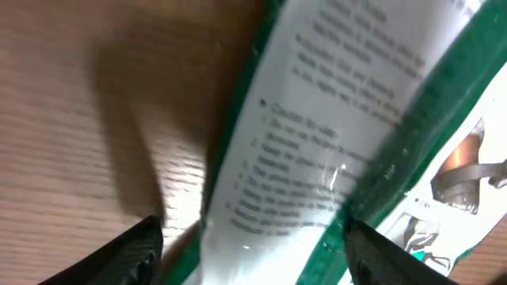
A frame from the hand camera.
What depth would a depth sensor at the camera report for the green packet at (360, 104)?
a. 170 millimetres
b. 365 millimetres
c. 79 millimetres
d. 37 millimetres
c. 79 millimetres
The green packet at (360, 104) on the left side of the tool?
a. No
b. Yes
a. No
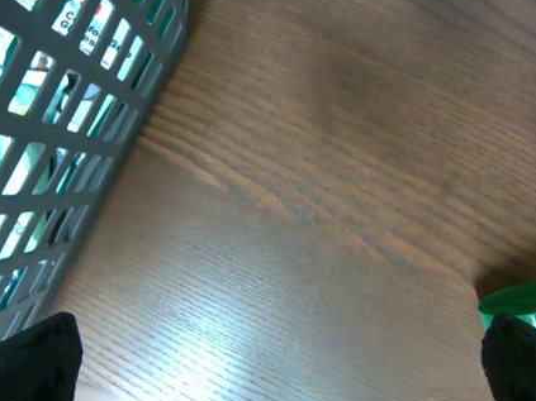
What depth would a depth sensor at the camera report for the grey basket at (69, 151)?
a. 318 millimetres
b. 227 millimetres
c. 116 millimetres
d. 162 millimetres
b. 227 millimetres
The grey basket at (69, 151) on the left side of the tool?
a. Yes
b. No
a. Yes
